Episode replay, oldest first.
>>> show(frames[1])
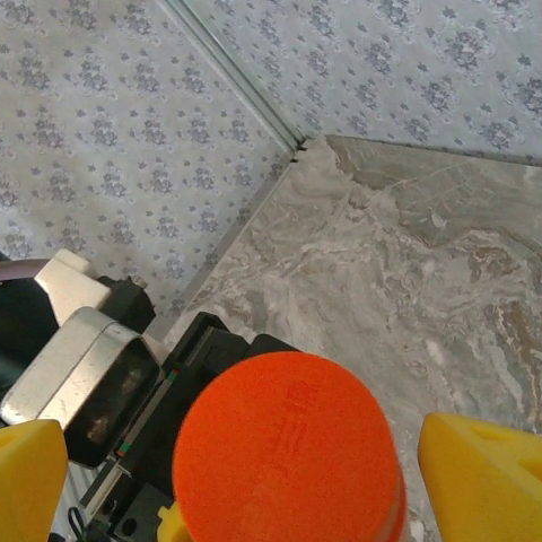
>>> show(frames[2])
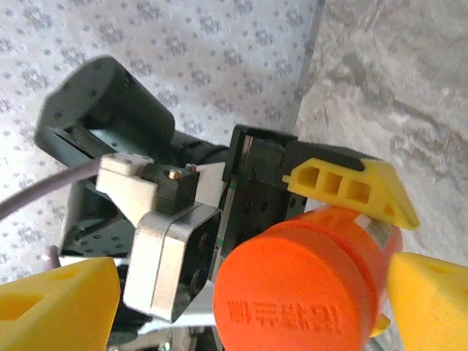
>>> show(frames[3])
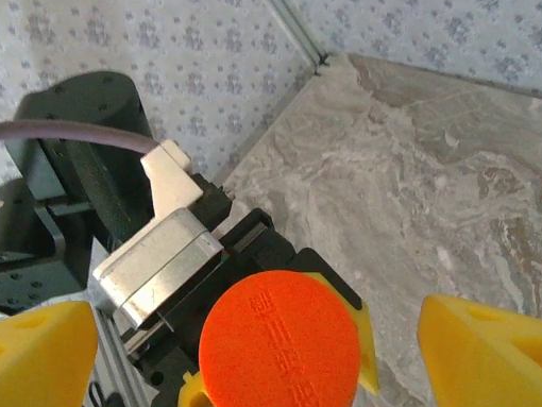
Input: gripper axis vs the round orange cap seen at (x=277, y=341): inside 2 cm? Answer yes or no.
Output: No.
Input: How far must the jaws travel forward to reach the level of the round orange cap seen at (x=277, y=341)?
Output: 2.2 cm.
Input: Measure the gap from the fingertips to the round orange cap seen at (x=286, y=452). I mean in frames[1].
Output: 2.3 cm.
